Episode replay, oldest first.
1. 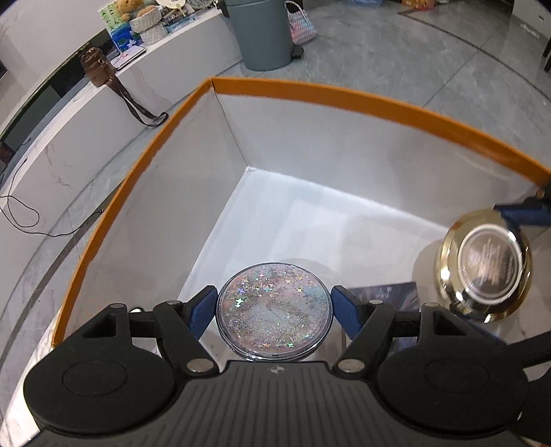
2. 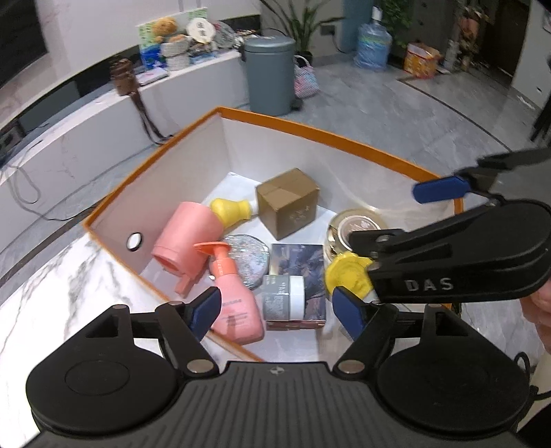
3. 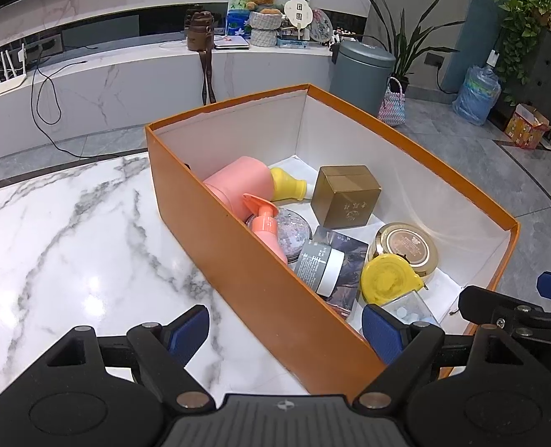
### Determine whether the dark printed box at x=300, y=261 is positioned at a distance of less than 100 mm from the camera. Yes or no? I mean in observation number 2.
no

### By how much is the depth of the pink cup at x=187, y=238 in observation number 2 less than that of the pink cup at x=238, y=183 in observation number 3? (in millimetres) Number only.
54

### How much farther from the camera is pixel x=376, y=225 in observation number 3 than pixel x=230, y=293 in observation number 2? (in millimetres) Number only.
150

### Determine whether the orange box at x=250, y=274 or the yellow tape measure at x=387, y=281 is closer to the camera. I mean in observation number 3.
orange box

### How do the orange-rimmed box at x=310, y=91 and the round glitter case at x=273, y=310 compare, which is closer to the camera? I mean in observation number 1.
round glitter case

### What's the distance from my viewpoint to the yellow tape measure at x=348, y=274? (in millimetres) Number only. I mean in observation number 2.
233

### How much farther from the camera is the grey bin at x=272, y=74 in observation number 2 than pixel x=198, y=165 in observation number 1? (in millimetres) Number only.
843

